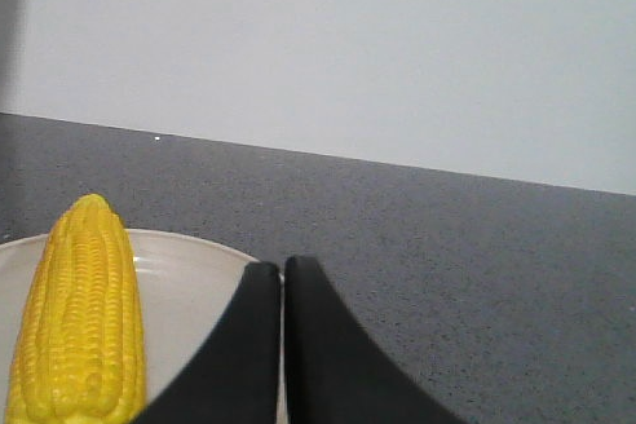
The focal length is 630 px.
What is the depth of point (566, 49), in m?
0.637
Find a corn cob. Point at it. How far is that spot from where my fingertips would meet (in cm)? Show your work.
Where the fingertips would meet: at (281, 297), depth ≈ 12.0 cm
Corn cob: at (78, 369), depth ≈ 24.6 cm
Ahead = object depth − fingertip depth = 24.6 − 12.0 = 12.6 cm
Right of the fingertips ≈ -7.8 cm
Down from the fingertips ≈ 5.9 cm
Straight-line distance = √(ahead² + right² + down²) = √(12.6² + (-7.8)² + 5.9²) = 16.0 cm
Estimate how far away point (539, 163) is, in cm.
67.1
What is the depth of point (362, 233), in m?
0.477
